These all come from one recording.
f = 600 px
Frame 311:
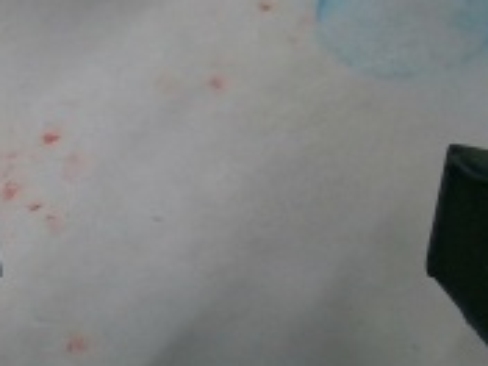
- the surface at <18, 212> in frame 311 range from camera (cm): 14.5
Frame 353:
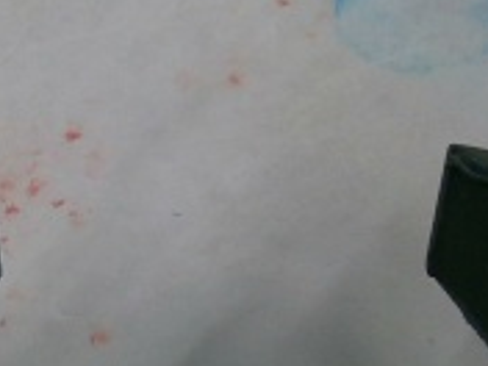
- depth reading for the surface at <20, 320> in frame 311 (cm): 12.9
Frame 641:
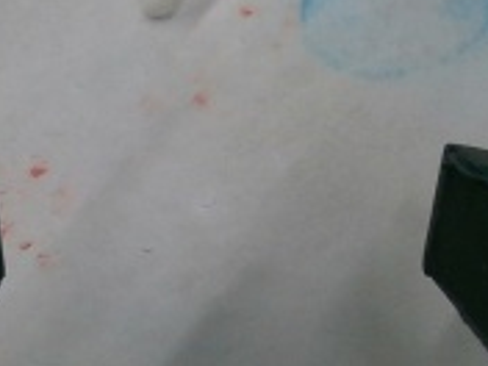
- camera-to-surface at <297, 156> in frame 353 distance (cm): 14.6
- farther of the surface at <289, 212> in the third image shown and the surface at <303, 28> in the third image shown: surface at <303, 28> in the third image shown
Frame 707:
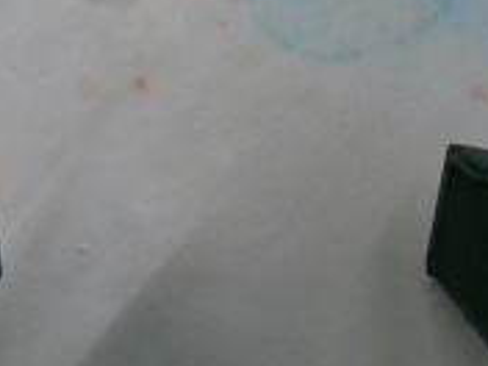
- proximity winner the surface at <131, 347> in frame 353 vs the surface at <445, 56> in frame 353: surface at <131, 347> in frame 353
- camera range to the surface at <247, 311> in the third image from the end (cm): 12.8
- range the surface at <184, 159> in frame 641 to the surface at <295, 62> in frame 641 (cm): 3.7
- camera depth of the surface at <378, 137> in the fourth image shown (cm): 12.2
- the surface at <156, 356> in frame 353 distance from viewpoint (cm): 12.5
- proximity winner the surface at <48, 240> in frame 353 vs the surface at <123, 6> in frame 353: surface at <48, 240> in frame 353
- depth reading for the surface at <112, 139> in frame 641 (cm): 15.3
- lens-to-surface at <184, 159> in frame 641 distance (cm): 14.5
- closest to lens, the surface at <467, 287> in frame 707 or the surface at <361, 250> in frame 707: surface at <467, 287> in frame 707
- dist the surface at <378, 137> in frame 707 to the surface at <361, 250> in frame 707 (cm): 2.4
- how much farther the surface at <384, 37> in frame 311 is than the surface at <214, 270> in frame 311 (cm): 3.0
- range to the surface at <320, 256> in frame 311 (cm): 13.0
